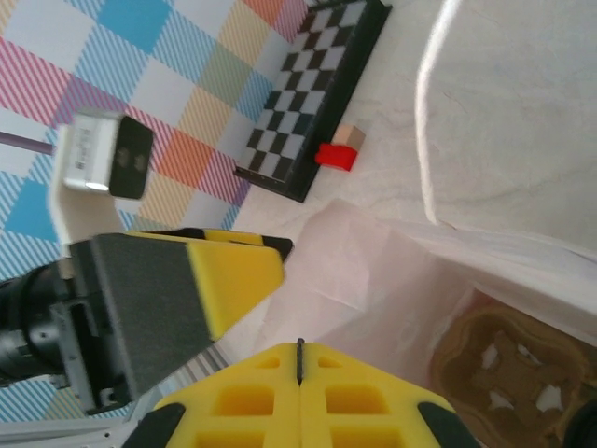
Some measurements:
How do the point at (387, 208) and the brown cup carrier near (508, 369) compare, which is closer to the camera?
The brown cup carrier near (508, 369)
Which of the point at (404, 363) and the small red block near (336, 155) is the camera farther from?
The small red block near (336, 155)
Of the point at (485, 222) and the point at (313, 141), which lies nearer to the camera?
The point at (485, 222)
What's the depth to the point at (561, 360)? Report lengths in centimeters.
28.9 centimeters
Is the camera closer to the point at (376, 49) than to the point at (381, 163)?
No
From the small red block near (336, 155), how far is the point at (561, 360)? Report lengths in centimeters.
37.1 centimeters
